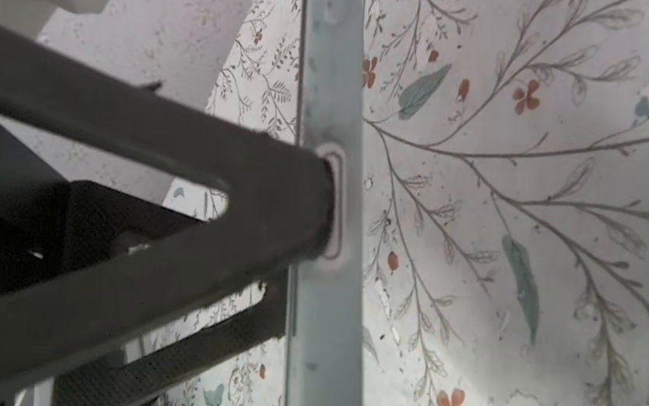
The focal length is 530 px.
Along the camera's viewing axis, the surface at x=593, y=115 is 155mm out.
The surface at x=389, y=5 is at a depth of 274mm.
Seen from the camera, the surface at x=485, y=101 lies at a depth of 195mm.
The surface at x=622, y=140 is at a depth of 145mm.
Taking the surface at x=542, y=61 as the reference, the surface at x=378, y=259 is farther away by 47mm.
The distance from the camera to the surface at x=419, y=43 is 242mm.
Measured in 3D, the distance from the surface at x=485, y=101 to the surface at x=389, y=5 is 103mm.
